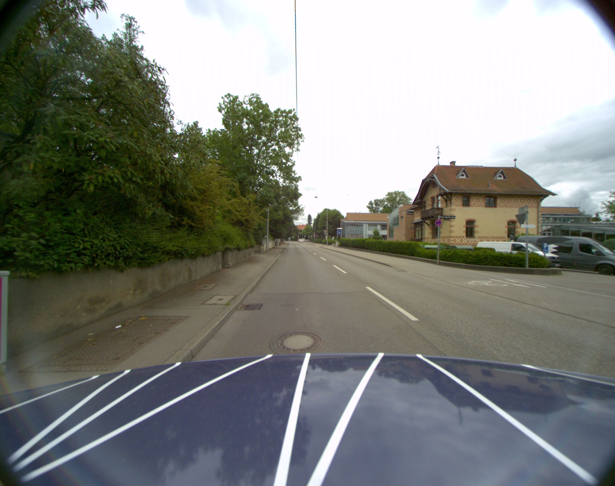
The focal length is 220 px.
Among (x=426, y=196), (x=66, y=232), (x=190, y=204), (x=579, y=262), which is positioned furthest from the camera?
(x=426, y=196)

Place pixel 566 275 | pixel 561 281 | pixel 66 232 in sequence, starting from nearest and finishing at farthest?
pixel 66 232, pixel 561 281, pixel 566 275

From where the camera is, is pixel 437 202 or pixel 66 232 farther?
pixel 437 202

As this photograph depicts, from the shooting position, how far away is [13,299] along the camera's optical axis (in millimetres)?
2640

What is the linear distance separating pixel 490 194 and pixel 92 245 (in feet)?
109

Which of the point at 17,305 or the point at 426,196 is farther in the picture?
the point at 426,196

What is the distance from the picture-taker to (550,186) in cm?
2492

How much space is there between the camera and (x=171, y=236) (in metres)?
6.33

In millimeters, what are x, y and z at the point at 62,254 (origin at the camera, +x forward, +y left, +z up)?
(3075, 3514, -133)

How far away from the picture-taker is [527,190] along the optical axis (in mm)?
24708

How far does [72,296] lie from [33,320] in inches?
20.3

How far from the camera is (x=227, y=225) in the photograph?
41.6 feet

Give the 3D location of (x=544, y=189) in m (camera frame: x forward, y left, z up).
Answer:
(24.52, -26.72, 6.32)

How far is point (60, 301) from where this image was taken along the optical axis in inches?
125

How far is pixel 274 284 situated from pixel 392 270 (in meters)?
5.64

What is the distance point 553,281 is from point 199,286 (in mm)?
12751

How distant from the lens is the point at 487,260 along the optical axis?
11381 mm

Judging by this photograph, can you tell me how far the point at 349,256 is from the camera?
55.3ft

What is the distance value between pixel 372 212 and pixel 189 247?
64.3m

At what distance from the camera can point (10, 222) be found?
305 cm

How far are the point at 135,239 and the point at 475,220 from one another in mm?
30680

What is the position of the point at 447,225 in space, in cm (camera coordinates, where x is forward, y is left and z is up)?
(2534, -1627, 229)

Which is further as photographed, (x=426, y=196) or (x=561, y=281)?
(x=426, y=196)
